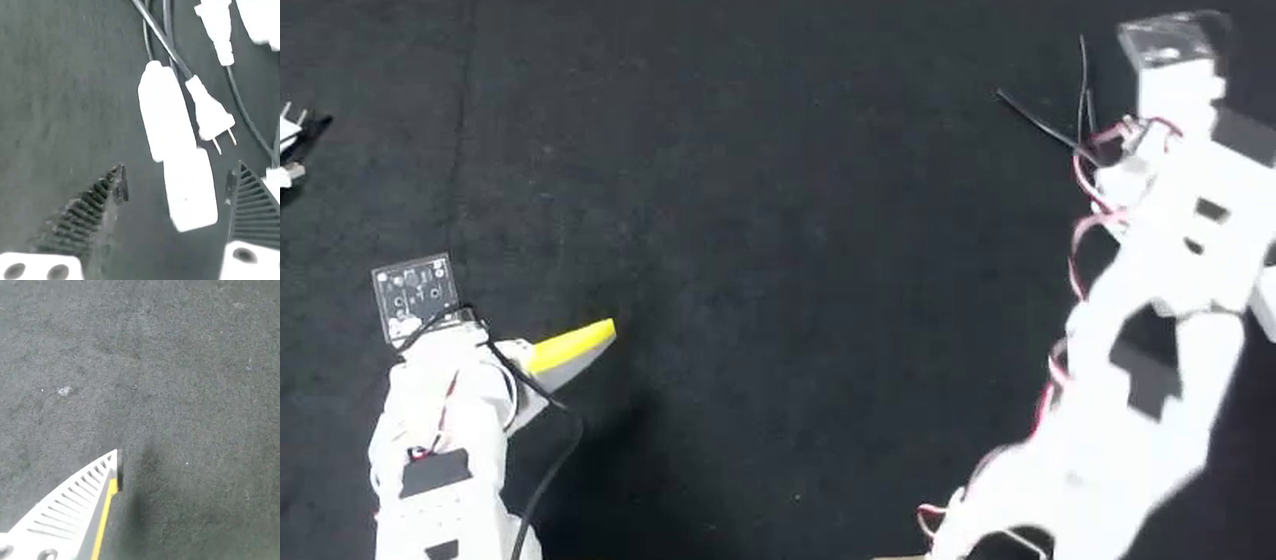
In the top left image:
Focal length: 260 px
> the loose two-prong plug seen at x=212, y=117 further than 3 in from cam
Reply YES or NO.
YES
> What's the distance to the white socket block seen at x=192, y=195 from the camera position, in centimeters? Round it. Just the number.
19
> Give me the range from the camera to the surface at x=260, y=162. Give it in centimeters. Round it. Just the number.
20
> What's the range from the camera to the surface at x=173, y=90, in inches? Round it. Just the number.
7
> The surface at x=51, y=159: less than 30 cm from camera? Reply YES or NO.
YES
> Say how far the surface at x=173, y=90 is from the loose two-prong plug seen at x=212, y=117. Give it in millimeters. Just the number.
33
